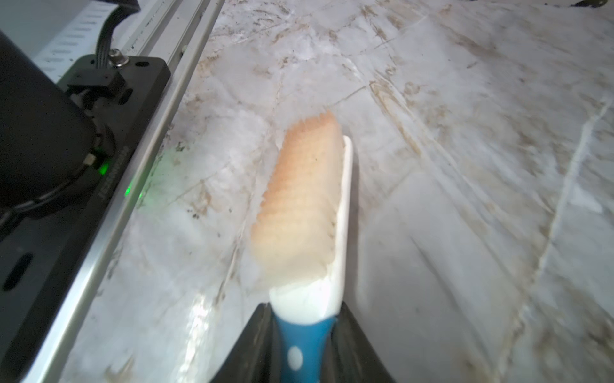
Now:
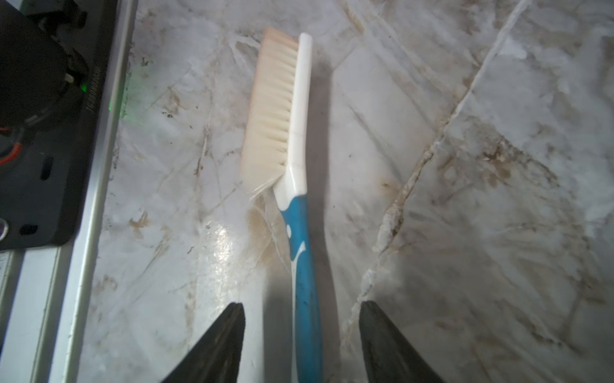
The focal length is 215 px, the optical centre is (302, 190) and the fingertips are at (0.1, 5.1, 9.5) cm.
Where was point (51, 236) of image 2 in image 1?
out of view
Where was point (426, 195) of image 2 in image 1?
out of view
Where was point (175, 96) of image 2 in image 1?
[206, 193]
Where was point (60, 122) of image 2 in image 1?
[63, 206]
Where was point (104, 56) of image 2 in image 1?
[137, 135]
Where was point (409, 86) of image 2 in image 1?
[479, 225]
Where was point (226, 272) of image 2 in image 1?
out of view
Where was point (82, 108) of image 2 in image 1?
[93, 193]
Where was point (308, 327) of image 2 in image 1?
out of view
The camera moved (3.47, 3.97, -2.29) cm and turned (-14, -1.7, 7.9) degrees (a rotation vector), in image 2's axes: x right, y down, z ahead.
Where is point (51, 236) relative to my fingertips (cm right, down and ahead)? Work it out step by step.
In image 1: out of view, so can't triangulate
Depth ≈ 12.2 cm
Right of the camera = (x - centre x) · depth / focal length = (51 - 302) · 12.2 / 215 = -14.2 cm
Down from the camera = (y - centre y) · depth / focal length = (236 - 190) · 12.2 / 215 = 2.6 cm
Offset = (right, down, depth) - fingertips = (-14.2, 2.6, 12.2) - (0.1, 5.1, 9.5) = (-14.3, -2.5, 2.7) cm
Would closing now pinch that exact spot? no
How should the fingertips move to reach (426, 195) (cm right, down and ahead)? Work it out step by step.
In image 1: out of view, so can't triangulate
Depth ≈ 12.7 cm
Right of the camera = (x - centre x) · depth / focal length = (426 - 302) · 12.7 / 215 = 7.3 cm
Down from the camera = (y - centre y) · depth / focal length = (195 - 190) · 12.7 / 215 = 0.3 cm
Offset = (right, down, depth) - fingertips = (7.3, 0.3, 12.7) - (0.1, 5.1, 9.5) = (7.2, -4.8, 3.2) cm
Would closing now pinch that exact spot? no
